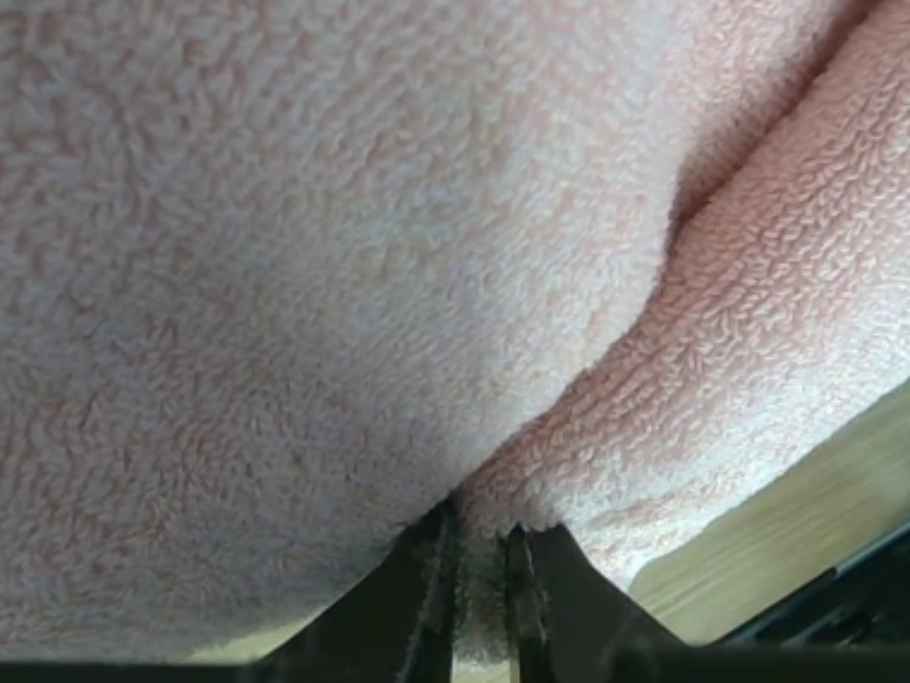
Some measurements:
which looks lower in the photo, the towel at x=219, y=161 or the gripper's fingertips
the gripper's fingertips
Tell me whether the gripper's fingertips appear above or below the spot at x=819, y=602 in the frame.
above
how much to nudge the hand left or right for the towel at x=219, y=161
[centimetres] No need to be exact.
2 centimeters to the left
